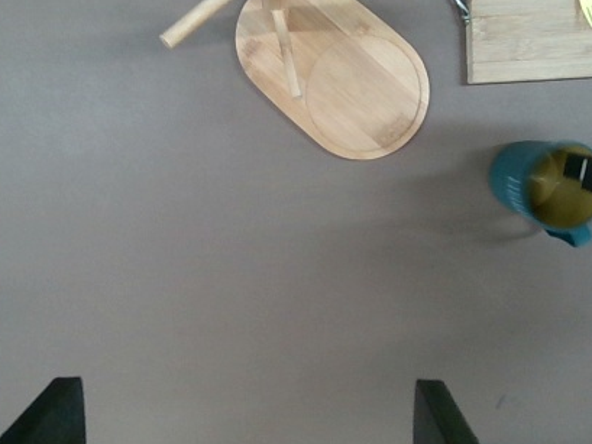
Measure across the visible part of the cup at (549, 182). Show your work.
Actual size ≈ 7.9 cm
Edge pixels: (532, 220), (569, 142)
Size in the image = √((569 - 532)² + (220 - 142)²) = 86 px
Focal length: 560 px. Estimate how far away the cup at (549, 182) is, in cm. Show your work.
Distance = focal length · actual size / size in the image = 560 · 7.9 / 86 = 51.4 cm
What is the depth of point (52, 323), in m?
0.62
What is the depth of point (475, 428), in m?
0.64
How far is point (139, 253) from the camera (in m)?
0.61
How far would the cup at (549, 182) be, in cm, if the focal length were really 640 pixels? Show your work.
Distance = focal length · actual size / size in the image = 640 · 7.9 / 86 = 58.8 cm
